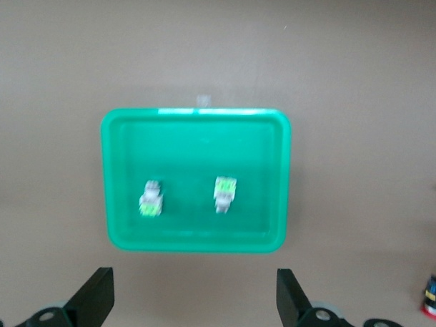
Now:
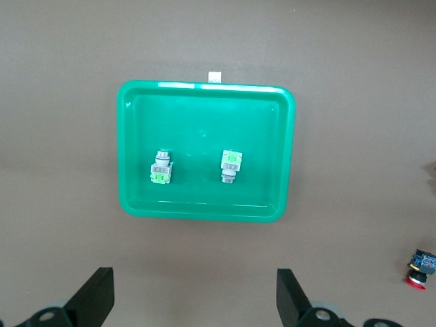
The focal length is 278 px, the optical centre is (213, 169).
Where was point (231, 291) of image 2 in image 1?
[232, 325]
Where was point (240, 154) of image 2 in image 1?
[234, 180]
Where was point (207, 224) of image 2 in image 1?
[203, 255]
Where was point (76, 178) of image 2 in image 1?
[63, 211]
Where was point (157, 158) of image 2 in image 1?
[147, 188]
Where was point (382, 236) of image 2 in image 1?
[391, 262]
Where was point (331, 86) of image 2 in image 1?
[328, 106]
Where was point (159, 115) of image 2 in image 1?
[147, 143]
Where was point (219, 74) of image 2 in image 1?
[208, 97]
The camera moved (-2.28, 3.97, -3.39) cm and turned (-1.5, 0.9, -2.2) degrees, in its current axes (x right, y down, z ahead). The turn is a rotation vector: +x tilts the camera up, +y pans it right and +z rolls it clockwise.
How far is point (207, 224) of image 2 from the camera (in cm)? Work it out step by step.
Match in image 1: (203, 255)
Lens distortion: small
Corrected for the turn = (203, 255) rotated by (1.5, -0.9, 2.2) degrees = (196, 247)
Shift in y = 247 - 224 = 23 px
Pixels from centre = 247 - 169 = 78 px
Depth = (focal length * move down - pixels from centre * move ahead) / shift = (278 * 3.97 - 78 * (-3.39)) / 23 = (1103.66 - (-264.42)) / 23 = 1368.08 / 23 = 59.5 cm
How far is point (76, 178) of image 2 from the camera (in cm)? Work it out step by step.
Match in image 1: (63, 211)
Lens distortion: small
Corrected for the turn = (63, 211) rotated by (1.5, -0.9, 2.2) degrees = (56, 198)
Shift in x = 56 - 76 = -20 px
Pixels from centre = 56 - 213 = -157 px
Depth = (focal length * move right - pixels from centre * move ahead) / shift = (278 * (-2.28) - (-157) * (-3.39)) / (-20) = (-633.84 - 532.23) / (-20) = -1166.07 / (-20) = 58.3 cm
